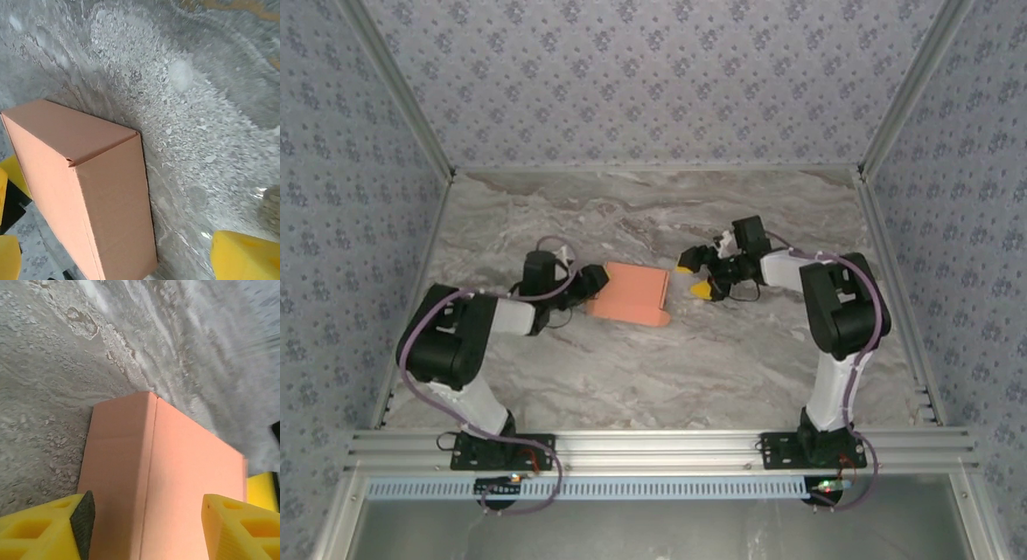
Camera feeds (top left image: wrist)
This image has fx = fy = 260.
Depth estimate for the box @ [84, 199], please.
[A] 12.0 cm
[B] 19.9 cm
[C] 32.8 cm
-> [A]
Does the box @ [84, 199] appear on the left or right relative to the tool tip?
[A] left
[B] right
-> [A]
